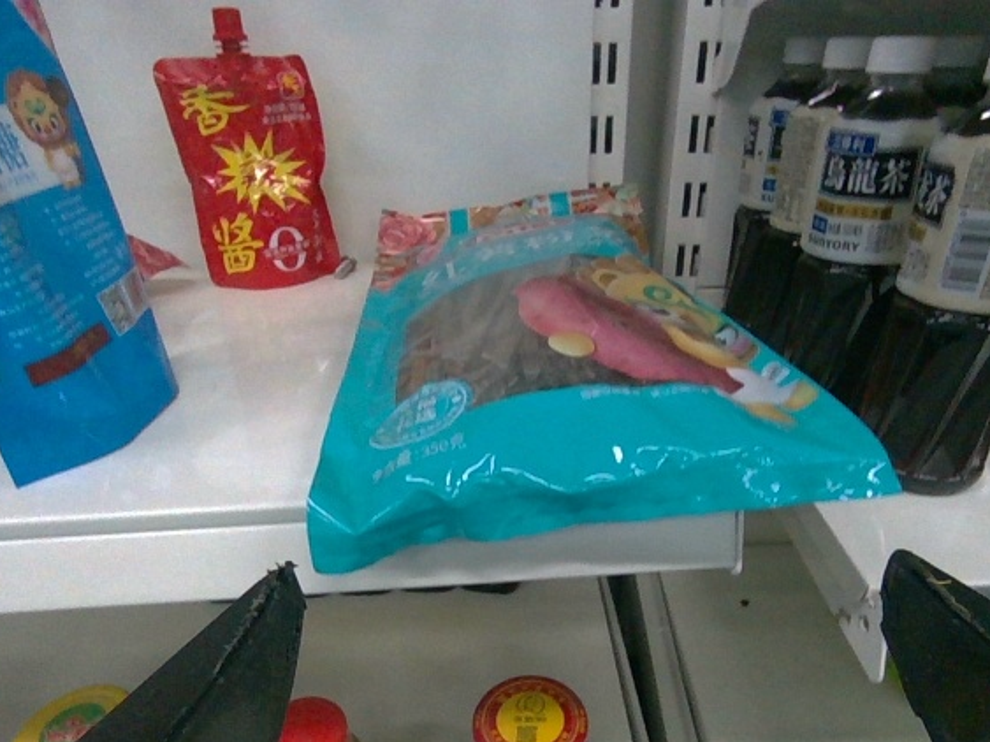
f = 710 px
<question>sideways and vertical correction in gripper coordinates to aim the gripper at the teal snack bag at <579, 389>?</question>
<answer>It's 1.3 centimeters right and 4.9 centimeters down.</answer>
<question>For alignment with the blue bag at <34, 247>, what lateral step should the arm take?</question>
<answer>20.1 centimeters left, roughly.</answer>
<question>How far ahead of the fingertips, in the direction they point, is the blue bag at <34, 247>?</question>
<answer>20.5 centimeters more.</answer>
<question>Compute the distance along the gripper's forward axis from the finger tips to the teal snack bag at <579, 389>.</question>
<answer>It's 16.3 centimeters.</answer>
